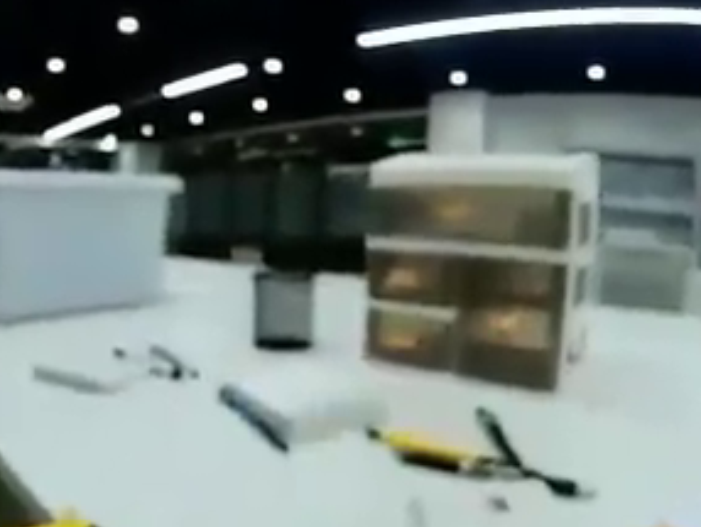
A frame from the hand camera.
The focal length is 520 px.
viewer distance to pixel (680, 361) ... 2.0 feet
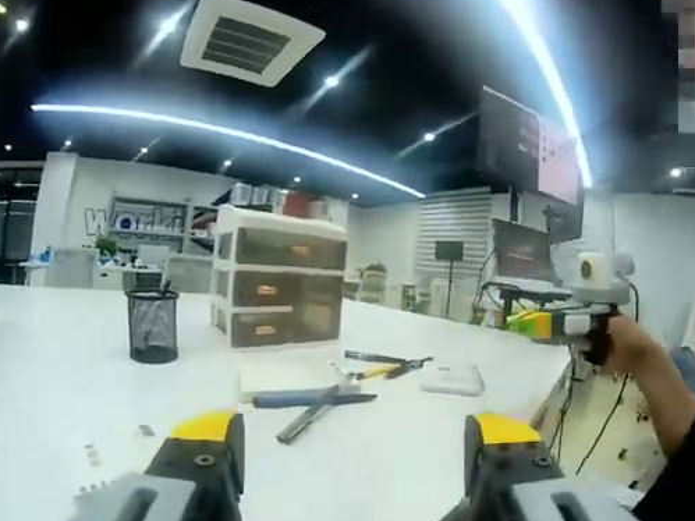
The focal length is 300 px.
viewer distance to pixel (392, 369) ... 1.4 feet
